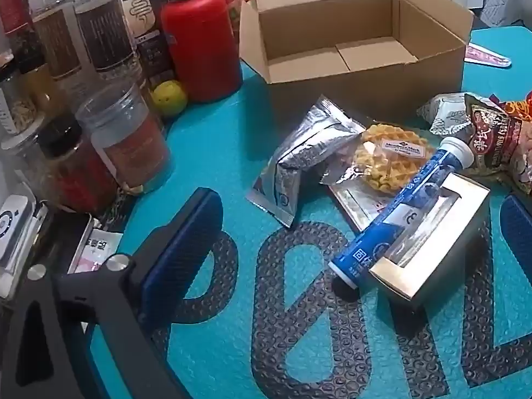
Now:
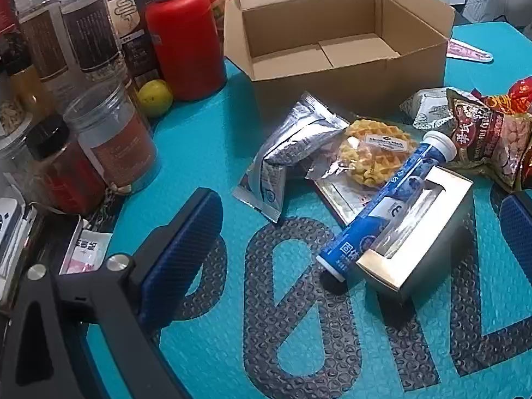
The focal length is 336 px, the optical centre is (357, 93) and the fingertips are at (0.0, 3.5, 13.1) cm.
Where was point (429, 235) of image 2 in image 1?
[444, 243]
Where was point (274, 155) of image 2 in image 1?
[289, 159]
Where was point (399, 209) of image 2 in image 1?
[414, 216]
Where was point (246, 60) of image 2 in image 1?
[262, 62]
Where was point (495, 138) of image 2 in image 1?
[513, 145]
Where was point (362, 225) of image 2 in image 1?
[376, 232]
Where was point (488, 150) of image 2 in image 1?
[505, 157]
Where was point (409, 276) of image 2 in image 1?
[422, 284]
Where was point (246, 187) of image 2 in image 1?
[260, 190]
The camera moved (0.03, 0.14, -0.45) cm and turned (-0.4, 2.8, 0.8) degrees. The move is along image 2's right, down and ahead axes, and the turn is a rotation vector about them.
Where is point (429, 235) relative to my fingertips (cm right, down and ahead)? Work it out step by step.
Match in image 1: (444, 243)
Lens distortion: too large to triangulate
Estimated depth ≈ 20.9 cm
Right of the camera ≈ 4.9 cm
Down from the camera ≈ 9.6 cm
Offset = (right, down, depth) - fingertips = (4.9, 9.6, 20.9) - (0.0, 3.5, 13.1) = (4.9, 6.1, 7.8) cm
If I closed now, would that point be between the fingertips? no
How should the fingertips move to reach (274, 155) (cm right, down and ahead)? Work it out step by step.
Match in image 1: (289, 159)
Lens distortion: small
Corrected for the turn = (289, 159) rotated by (0.4, -2.8, -0.8) degrees = (273, 158)
Shift in y = 158 - 155 = 3 px, too small to triangulate
Estimated depth ≈ 29.0 cm
Right of the camera ≈ -7.4 cm
Down from the camera ≈ 5.6 cm
Offset = (right, down, depth) - fingertips = (-7.4, 5.6, 29.0) - (0.0, 3.5, 13.1) = (-7.4, 2.1, 15.9) cm
If I closed now, would that point be between the fingertips? no
